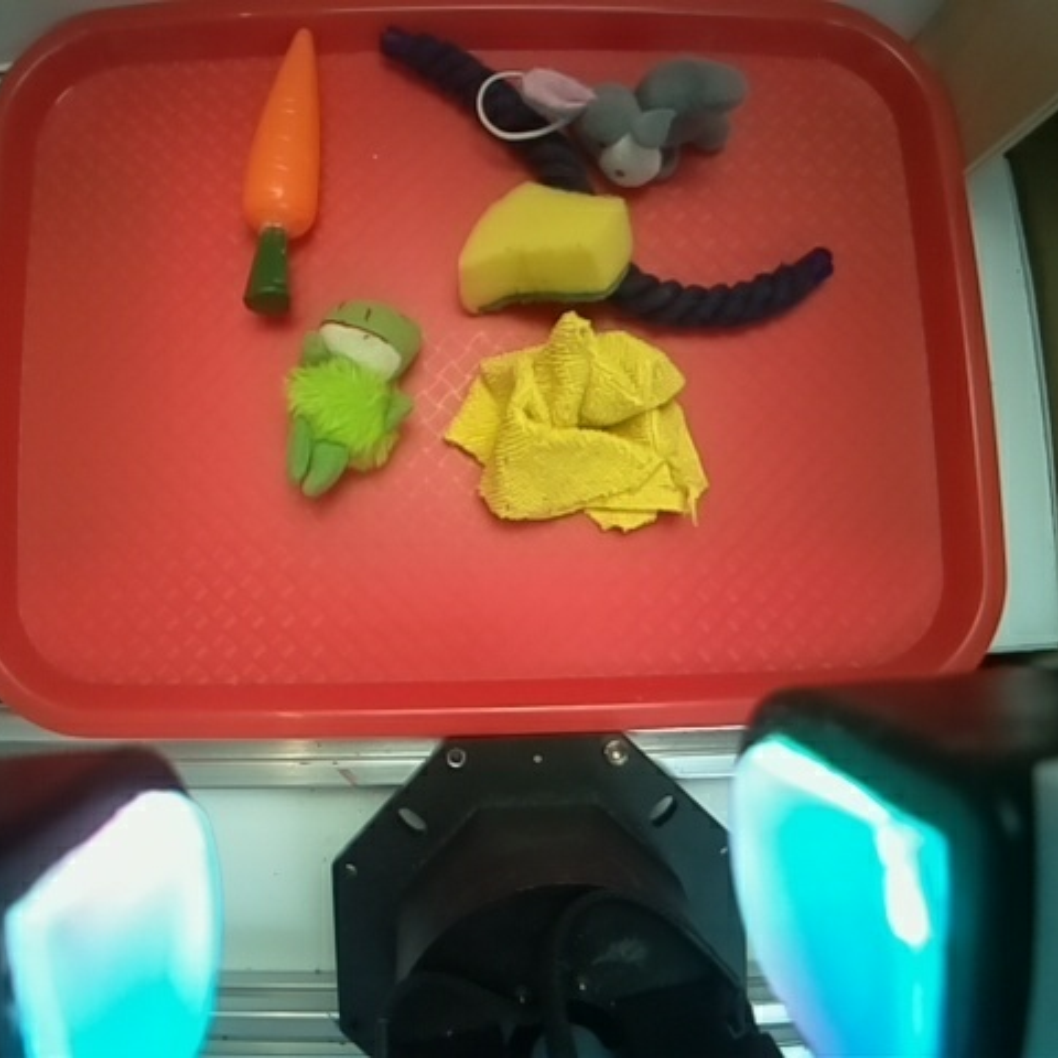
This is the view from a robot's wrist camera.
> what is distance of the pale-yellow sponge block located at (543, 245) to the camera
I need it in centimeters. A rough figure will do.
25 cm
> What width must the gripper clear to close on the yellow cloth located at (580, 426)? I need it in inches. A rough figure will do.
3 in
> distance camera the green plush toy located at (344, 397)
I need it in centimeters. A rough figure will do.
25 cm
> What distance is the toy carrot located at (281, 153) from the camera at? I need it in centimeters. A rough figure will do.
27 cm
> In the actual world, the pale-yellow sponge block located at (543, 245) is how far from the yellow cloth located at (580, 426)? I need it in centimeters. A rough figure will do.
6 cm
